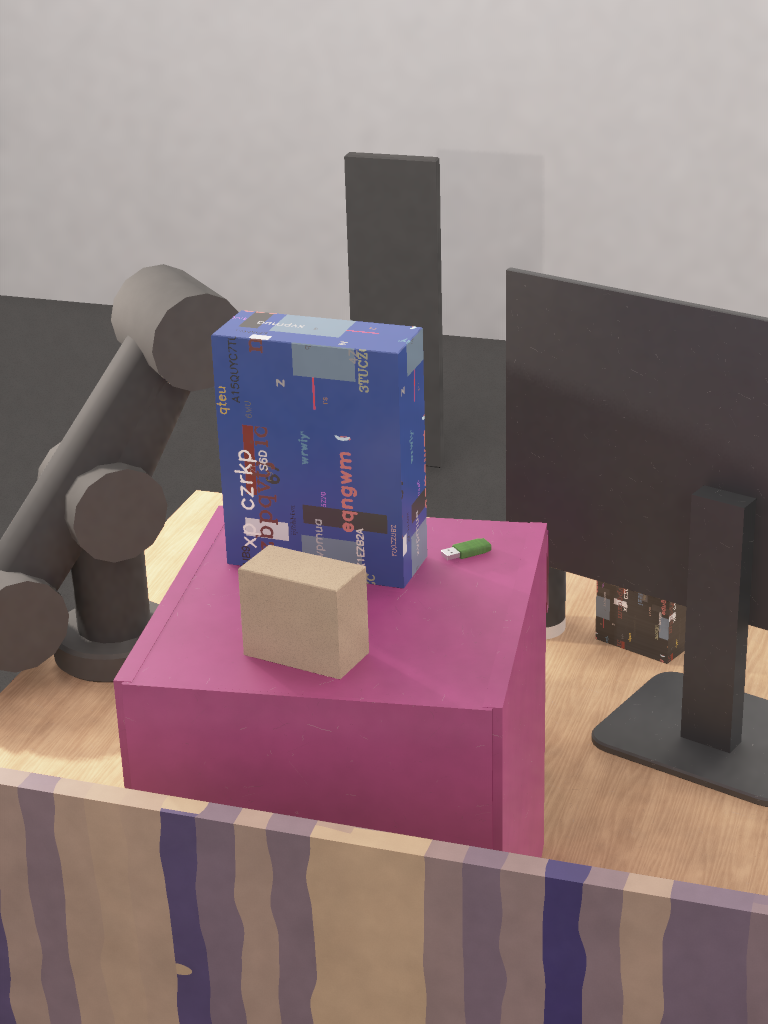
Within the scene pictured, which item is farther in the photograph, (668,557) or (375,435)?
(668,557)

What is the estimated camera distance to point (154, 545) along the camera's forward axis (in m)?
2.378

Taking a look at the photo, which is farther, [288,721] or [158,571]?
[158,571]

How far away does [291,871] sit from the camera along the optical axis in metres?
1.342

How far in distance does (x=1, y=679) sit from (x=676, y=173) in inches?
90.77

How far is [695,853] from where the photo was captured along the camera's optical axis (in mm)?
1768

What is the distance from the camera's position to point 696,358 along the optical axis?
5.859 ft

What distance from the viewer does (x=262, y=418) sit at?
1.519 m

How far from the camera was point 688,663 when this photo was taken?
1.889 meters

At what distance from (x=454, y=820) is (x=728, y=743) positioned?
56.0cm

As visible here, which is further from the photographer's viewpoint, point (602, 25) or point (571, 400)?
point (602, 25)

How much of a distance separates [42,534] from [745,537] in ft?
2.391

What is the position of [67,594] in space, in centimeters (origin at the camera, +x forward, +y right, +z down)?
(403.7, -66.8, 17.4)

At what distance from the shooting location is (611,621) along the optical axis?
2.109 m

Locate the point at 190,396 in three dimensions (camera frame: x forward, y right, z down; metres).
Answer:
(5.026, -0.508, -0.303)

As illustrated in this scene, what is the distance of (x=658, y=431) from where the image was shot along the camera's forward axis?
184.1 centimetres

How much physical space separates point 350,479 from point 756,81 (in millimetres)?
3601

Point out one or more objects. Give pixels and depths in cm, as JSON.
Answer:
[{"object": "box", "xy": [323, 440], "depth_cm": 150.9}]
